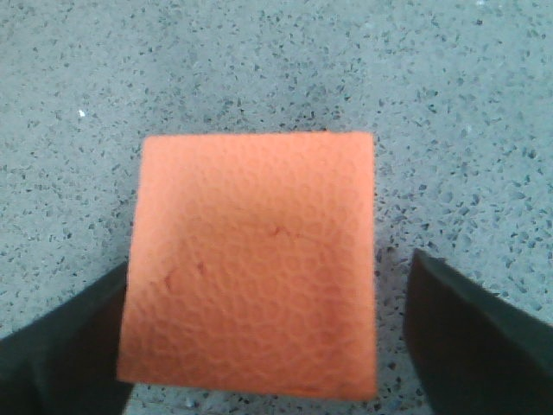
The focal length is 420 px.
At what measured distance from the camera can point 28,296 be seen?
0.176 m

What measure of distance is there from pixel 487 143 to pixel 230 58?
10.9cm

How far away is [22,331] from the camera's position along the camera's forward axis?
0.072 metres

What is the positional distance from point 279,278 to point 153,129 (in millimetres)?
113

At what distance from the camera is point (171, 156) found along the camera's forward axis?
0.356 ft

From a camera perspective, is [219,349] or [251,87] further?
[251,87]

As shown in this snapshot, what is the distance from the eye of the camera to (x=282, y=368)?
0.091m

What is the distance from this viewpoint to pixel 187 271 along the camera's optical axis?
0.100m

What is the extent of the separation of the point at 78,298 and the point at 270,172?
4.9 centimetres

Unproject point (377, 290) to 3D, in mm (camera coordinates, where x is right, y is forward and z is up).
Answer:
(35, 150, -36)

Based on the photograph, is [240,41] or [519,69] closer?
[519,69]

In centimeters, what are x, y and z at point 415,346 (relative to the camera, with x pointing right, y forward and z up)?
(3.4, 10.5, -3.9)

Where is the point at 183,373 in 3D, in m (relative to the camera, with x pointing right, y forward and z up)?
(-0.021, 0.094, -0.041)

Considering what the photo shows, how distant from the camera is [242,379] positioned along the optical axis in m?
0.092

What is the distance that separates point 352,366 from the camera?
0.290 ft

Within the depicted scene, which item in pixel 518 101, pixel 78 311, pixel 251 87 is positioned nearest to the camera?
pixel 78 311

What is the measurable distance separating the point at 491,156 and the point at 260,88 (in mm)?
93

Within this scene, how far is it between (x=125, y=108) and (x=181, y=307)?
11.9 cm

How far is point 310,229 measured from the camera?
97 mm

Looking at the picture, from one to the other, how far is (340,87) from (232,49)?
51 millimetres

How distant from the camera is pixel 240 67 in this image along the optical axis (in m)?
0.183

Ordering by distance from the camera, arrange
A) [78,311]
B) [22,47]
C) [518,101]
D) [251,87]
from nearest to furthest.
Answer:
[78,311] < [518,101] < [251,87] < [22,47]

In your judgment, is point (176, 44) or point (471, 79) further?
point (176, 44)
